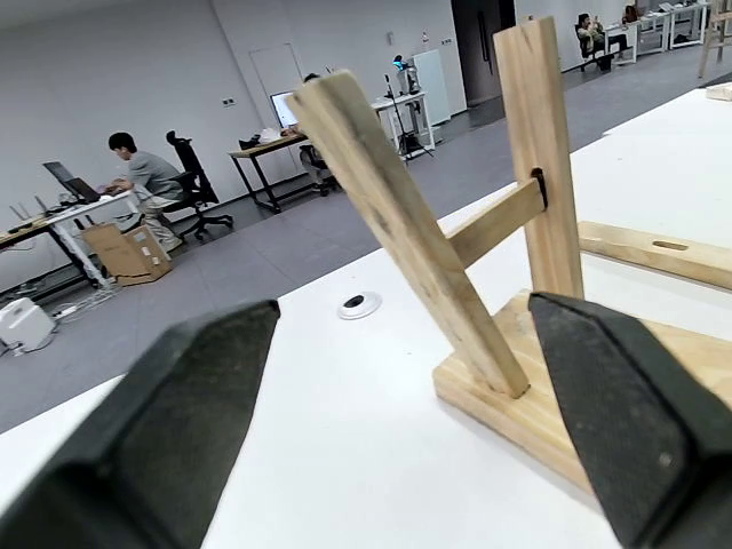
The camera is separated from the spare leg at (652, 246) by 344 millimeters.
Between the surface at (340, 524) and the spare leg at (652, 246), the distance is 374 millimeters.
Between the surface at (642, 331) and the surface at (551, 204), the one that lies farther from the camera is the surface at (551, 204).
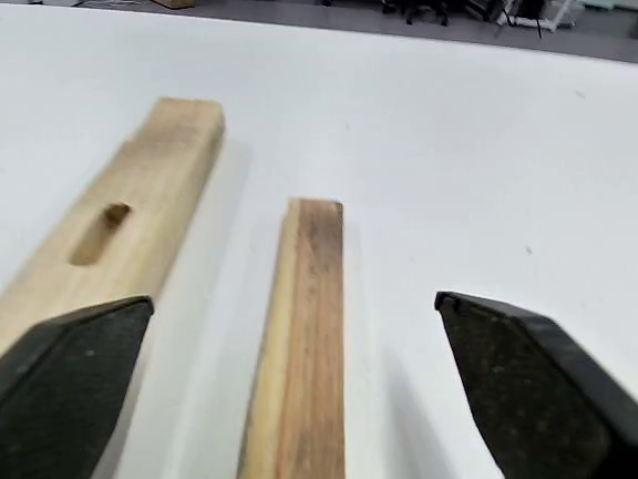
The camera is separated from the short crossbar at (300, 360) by 96 millimeters.
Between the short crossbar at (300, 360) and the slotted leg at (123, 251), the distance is 70 millimeters.
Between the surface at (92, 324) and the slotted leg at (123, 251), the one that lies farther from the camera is the slotted leg at (123, 251).
